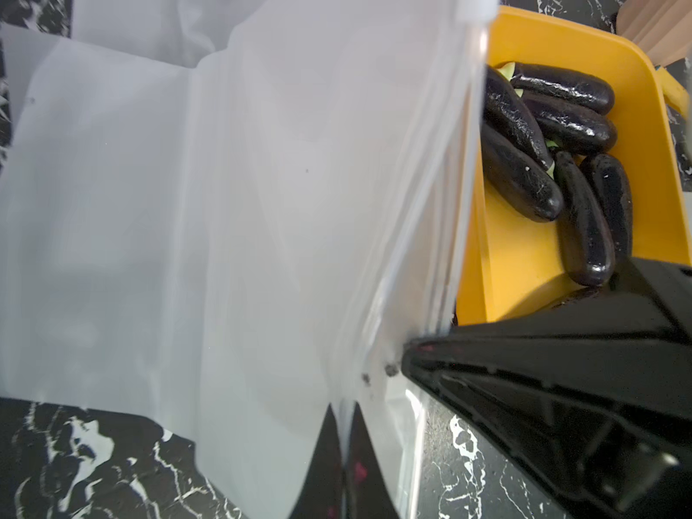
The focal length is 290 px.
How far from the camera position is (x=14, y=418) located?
0.677 feet

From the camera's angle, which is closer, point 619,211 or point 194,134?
point 194,134

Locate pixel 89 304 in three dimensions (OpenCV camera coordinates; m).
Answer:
(-0.198, 0.032, 0.223)

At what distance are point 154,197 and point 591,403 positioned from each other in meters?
0.292

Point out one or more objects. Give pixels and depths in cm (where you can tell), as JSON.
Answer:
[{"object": "bag", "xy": [208, 225]}, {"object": "yellow tray", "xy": [640, 134], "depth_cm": 33.0}]

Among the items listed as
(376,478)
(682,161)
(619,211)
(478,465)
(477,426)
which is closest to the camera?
(376,478)

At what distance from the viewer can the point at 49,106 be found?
230 mm

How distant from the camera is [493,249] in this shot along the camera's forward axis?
316 millimetres

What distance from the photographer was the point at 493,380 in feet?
0.310

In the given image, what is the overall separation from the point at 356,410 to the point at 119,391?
0.746 feet

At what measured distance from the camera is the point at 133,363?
22.7cm

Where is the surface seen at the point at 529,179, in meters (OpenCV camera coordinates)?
(0.183, -0.075, 0.289)

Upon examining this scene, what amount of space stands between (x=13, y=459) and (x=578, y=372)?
13.27 inches

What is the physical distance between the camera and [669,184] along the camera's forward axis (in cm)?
30.8

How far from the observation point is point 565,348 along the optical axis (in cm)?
8.9

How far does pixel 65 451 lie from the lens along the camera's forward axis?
0.694 feet

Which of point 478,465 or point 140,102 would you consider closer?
point 140,102

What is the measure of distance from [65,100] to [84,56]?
4.0 cm
